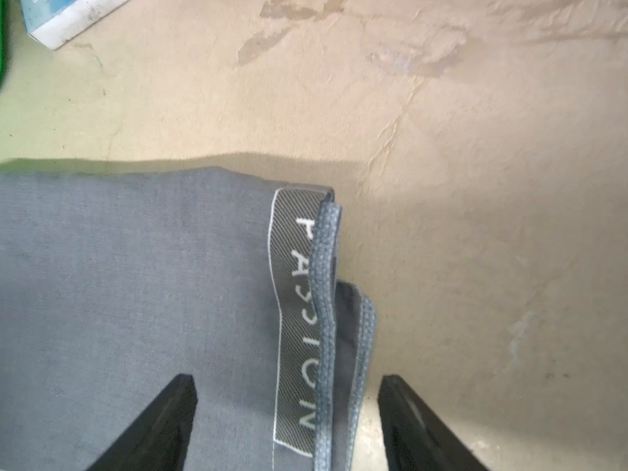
Report the depth value at the point at x=566, y=39. (in centimeters) -> 14
Report the depth value at the point at x=114, y=87. (in centimeters) -> 17
Report the depth value at the point at x=436, y=433. (in centimeters) -> 7
Report the depth value at the point at x=16, y=293. (in centimeters) -> 15
Report the depth value at the point at x=130, y=246. (in centimeters) -> 14
